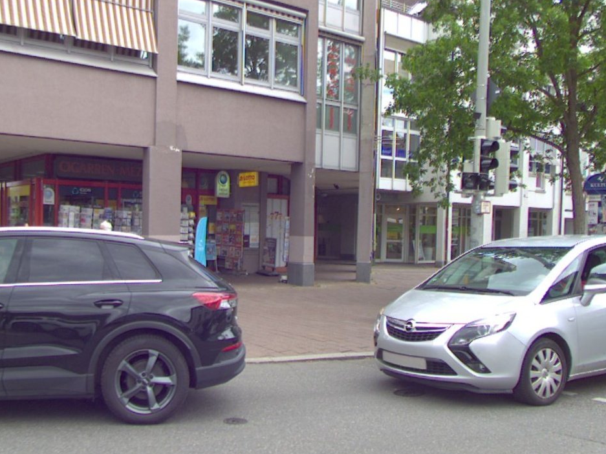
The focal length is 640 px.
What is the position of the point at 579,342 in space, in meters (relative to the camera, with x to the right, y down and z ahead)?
(2.69, 1.11, 6.82)

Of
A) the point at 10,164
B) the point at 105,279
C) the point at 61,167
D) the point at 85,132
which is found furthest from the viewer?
the point at 10,164

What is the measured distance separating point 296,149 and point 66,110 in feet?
21.5

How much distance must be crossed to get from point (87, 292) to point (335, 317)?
7.39 meters

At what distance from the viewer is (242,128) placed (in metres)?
16.2

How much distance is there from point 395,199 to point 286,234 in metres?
15.4

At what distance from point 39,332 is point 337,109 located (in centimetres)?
1505

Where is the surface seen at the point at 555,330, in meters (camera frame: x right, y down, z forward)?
(2.50, 1.01, 6.90)

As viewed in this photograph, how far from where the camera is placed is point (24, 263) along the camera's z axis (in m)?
5.08

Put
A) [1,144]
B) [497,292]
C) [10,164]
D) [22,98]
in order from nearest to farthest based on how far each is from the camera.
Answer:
[497,292]
[22,98]
[1,144]
[10,164]

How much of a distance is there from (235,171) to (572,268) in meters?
13.5

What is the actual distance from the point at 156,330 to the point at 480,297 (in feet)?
10.9

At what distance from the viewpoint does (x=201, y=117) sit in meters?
15.4

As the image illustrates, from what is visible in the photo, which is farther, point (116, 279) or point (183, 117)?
point (183, 117)

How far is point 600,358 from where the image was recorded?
277 inches

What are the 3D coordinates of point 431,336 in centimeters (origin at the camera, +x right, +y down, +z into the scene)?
(123, 103, 655)

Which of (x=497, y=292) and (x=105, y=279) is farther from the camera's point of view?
(x=497, y=292)

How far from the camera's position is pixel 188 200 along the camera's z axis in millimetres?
19788

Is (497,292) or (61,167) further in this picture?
(61,167)

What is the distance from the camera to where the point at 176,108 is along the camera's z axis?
14.8 m

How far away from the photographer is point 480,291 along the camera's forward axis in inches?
272

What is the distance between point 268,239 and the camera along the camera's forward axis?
20704 mm

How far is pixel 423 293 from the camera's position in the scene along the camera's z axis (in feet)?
24.1
